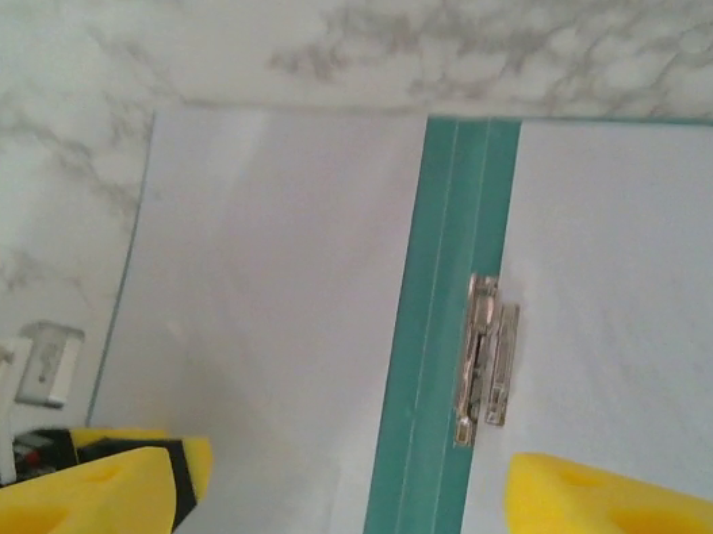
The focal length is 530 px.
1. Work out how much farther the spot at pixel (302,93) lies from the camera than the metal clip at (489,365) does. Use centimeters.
8.2
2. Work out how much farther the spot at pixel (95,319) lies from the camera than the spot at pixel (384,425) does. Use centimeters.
7.6
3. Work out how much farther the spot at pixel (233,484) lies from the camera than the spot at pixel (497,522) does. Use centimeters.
4.4
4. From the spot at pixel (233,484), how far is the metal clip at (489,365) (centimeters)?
17.6
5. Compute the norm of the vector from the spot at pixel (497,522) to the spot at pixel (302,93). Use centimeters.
30.9
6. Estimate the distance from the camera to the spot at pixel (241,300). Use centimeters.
36.4
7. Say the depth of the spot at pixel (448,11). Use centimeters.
37.6
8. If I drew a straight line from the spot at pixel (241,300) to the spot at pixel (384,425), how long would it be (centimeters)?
12.8
